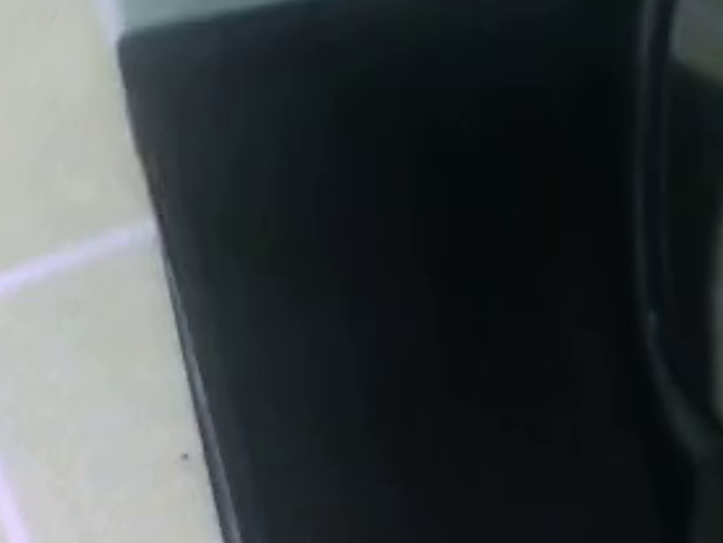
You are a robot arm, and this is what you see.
**Could you figure out which of the spot at pixel (612, 257) and the spot at pixel (56, 465) is farther away?**
the spot at pixel (56, 465)

**Could you figure out which of the spot at pixel (298, 463) and the spot at pixel (45, 523) is farther away?**
the spot at pixel (45, 523)

**How distant is the spot at pixel (612, 257) from the spot at pixel (56, 465)? A rough figure will do.**
10 cm

**Is the spot at pixel (338, 110) out past 41 cm from the camera?**
no

**From this vantage point, how far off is the spot at pixel (486, 358)? A rough figure will do.**
19 cm

**Determine whether the spot at pixel (544, 533) is located at a distance greater than 40 cm from the camera.**
no

